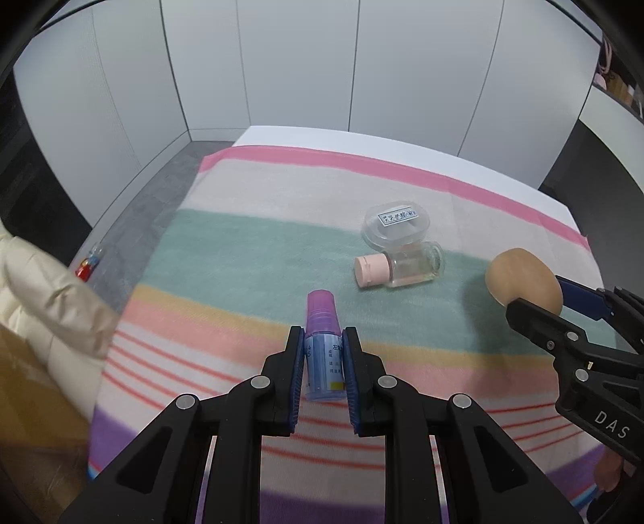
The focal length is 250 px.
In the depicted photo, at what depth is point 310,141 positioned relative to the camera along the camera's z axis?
26.5 cm

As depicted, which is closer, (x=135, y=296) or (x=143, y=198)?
(x=135, y=296)

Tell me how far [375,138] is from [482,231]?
0.569ft

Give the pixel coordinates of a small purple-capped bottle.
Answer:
(322,350)

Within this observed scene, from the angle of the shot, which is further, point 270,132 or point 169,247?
point 270,132

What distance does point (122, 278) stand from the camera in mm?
681

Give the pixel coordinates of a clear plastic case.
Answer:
[396, 225]

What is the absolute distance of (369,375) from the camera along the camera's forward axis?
0.266ft

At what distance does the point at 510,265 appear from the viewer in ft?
0.375

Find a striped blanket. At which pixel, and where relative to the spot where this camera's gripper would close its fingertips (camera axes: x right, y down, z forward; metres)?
(242, 249), offset (-0.059, -0.052, 0.050)

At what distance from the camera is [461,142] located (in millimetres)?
762

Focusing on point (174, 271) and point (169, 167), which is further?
point (169, 167)

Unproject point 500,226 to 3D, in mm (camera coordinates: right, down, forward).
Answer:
(190, -48, 206)

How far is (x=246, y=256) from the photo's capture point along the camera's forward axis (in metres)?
0.178

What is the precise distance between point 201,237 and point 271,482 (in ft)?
0.607

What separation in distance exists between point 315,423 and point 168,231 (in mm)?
194

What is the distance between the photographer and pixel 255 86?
805 mm

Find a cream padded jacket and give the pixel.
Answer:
(44, 298)

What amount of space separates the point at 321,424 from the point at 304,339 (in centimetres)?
5.6

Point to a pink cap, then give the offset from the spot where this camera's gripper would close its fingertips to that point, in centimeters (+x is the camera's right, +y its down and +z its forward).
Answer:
[372, 271], offset (3.3, -3.6, 2.1)

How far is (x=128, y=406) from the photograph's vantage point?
113 mm

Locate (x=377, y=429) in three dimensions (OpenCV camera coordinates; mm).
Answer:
(18, 48, 63)
